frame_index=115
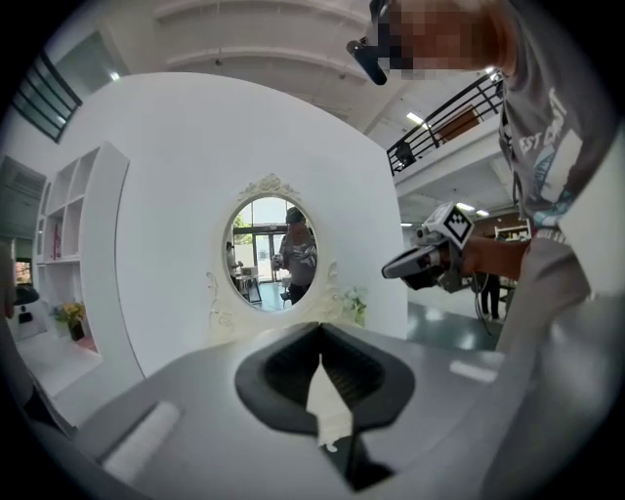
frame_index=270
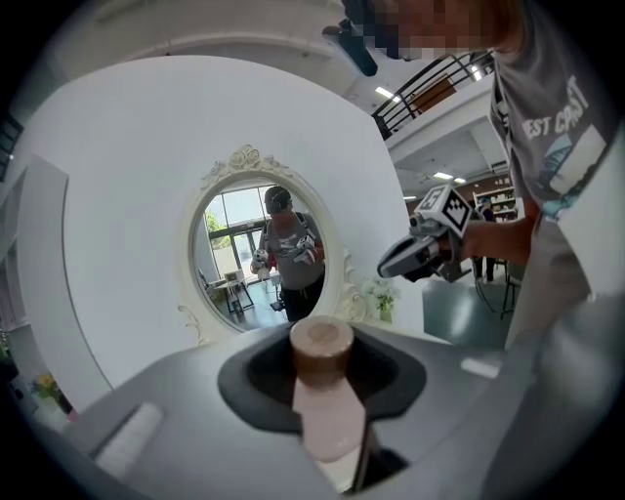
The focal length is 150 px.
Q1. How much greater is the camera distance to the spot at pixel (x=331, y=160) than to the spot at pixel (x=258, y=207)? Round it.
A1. 12 cm

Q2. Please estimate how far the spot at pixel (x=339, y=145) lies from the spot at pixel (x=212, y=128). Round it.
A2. 56 cm

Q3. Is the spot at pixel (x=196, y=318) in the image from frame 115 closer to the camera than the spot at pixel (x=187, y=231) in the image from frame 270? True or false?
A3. false

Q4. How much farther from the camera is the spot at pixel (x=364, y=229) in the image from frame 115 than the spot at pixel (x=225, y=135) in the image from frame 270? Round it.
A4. 43 cm

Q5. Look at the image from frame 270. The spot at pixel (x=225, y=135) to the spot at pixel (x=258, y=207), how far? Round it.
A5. 32 cm

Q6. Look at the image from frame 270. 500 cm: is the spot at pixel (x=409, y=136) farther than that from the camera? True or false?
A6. false

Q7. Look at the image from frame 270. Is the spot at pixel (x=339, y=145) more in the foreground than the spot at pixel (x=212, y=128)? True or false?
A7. false

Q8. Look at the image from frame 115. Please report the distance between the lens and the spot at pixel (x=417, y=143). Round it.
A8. 248 cm

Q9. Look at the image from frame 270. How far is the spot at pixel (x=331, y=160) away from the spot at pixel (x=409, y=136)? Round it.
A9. 269 cm

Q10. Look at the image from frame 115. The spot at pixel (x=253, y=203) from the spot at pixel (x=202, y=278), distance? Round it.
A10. 43 cm

